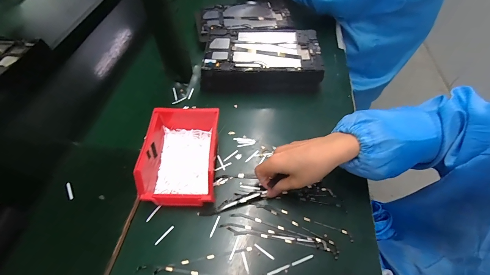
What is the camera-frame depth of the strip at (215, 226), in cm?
34.7
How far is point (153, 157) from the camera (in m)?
0.338
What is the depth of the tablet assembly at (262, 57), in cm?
52.9
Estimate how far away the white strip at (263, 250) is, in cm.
32.7
